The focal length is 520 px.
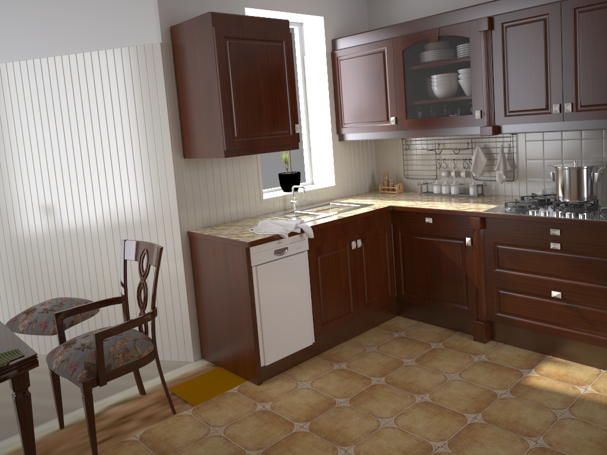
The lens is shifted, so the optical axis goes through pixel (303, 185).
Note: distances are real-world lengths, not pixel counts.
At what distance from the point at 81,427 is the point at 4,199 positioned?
1.66 meters

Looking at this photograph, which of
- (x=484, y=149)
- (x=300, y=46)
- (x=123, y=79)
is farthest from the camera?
(x=300, y=46)

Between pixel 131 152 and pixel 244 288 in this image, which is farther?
pixel 131 152

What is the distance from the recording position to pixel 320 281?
3.18 m

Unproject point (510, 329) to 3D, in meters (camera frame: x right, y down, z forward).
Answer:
(1.23, 0.85, 3.12)

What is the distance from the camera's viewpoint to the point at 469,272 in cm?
324

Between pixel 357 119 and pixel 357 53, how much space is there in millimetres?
481

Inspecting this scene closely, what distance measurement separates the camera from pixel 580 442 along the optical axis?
218cm

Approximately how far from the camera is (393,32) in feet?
11.7

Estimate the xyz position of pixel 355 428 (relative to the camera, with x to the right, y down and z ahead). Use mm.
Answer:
(241, 1115, 2403)

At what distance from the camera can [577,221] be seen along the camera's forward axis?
269 cm

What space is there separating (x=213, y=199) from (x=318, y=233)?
2.33 ft

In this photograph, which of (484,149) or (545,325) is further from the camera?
(484,149)

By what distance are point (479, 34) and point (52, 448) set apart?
124 inches

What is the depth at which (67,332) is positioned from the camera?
3.48 metres

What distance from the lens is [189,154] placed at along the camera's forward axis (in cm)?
312

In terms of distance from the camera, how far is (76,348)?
2.07 m

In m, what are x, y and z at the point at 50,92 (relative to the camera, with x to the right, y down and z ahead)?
(-1.58, -0.59, 3.28)

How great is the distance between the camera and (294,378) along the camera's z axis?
9.61 feet

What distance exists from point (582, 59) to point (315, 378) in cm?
222

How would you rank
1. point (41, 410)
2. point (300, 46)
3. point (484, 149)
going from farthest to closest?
point (300, 46) → point (484, 149) → point (41, 410)

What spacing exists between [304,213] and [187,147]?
2.99 ft
